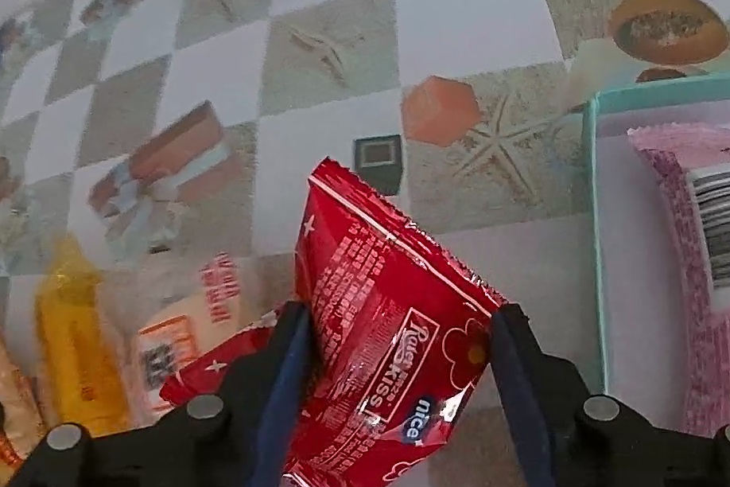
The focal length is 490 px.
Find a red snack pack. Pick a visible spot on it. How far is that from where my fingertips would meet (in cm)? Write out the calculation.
Where the fingertips would meet: pixel (400, 320), depth ≈ 12.9 cm
Red snack pack: pixel (398, 312), depth ≈ 10.9 cm
Ahead = object depth - fingertip depth = 10.9 - 12.9 = -2.0 cm
Right of the fingertips ≈ -0.1 cm
Down from the fingertips ≈ -0.8 cm
Straight-line distance = sqrt(ahead^2 + right^2 + down^2) = sqrt((-2.0)^2 + (-0.1)^2 + (-0.8)^2) = 2.2 cm
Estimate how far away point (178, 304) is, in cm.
15.1
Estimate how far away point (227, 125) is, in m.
0.220
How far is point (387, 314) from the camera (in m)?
0.109
